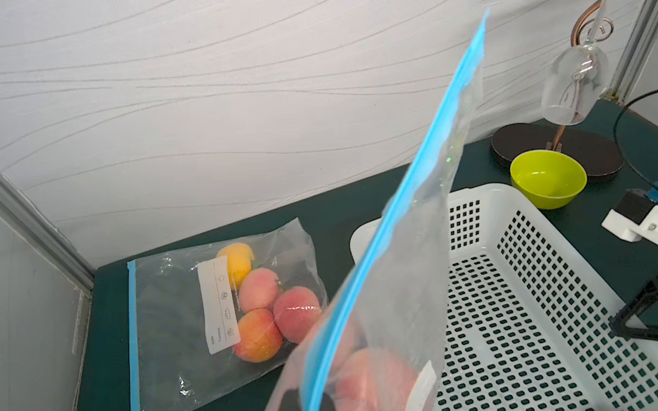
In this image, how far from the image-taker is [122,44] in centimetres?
47.9

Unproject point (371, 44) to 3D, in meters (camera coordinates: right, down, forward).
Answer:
(0.068, -0.247, 0.609)

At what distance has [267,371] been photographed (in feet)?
1.708

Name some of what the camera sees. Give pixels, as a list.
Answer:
- clear zip-top bag (427,256)

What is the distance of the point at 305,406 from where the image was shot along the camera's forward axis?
8.5cm

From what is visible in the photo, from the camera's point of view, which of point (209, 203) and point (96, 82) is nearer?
point (96, 82)

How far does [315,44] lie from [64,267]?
57.8cm

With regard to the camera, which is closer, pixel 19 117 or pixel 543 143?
pixel 19 117

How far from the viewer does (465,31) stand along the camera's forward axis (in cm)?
65.3

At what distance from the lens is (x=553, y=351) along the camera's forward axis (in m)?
0.495

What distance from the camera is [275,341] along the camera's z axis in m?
0.517

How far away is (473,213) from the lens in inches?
22.79

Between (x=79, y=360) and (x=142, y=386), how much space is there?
0.594 feet

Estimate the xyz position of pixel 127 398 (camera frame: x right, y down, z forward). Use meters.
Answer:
(-0.305, 0.273, 0.531)

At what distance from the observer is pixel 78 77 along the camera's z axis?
486 millimetres

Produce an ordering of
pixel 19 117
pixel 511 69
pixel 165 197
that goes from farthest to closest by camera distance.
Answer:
pixel 511 69 → pixel 165 197 → pixel 19 117

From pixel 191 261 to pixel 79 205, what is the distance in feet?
0.684

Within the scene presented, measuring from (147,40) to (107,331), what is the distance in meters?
0.453
